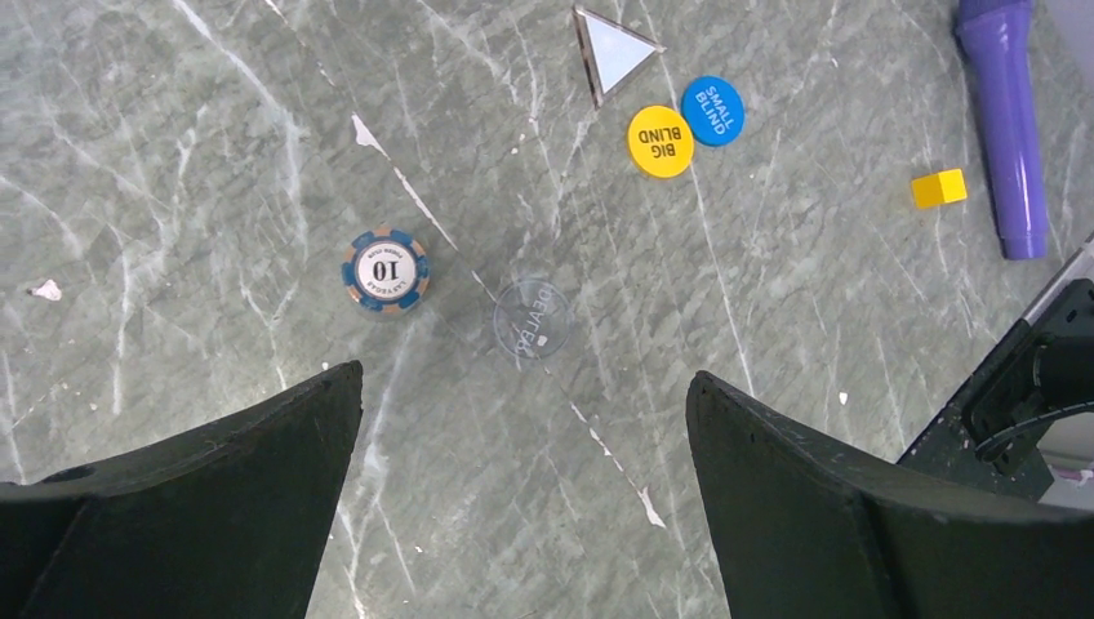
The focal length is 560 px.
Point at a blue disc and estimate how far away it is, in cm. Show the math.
Location: (712, 106)
Edges: (697, 80), (729, 140)
Span in pixels = √((729 - 697)² + (140 - 80)²) = 68 px
Actual span ≈ 4.8 cm
Depth = focal length · actual span / span in pixels = 560 · 4.8 / 68 = 39.5 cm
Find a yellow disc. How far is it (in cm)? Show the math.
Location: (658, 134)
Edges: (660, 106), (660, 177)
Span in pixels = 177 - 106 = 71 px
Actual span ≈ 4.9 cm
Depth = focal length · actual span / span in pixels = 560 · 4.9 / 71 = 38.6 cm
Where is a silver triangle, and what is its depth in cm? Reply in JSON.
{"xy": [590, 50], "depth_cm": 36.9}
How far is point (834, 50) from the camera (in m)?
0.441
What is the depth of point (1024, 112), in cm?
45.4
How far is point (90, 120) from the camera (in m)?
0.286
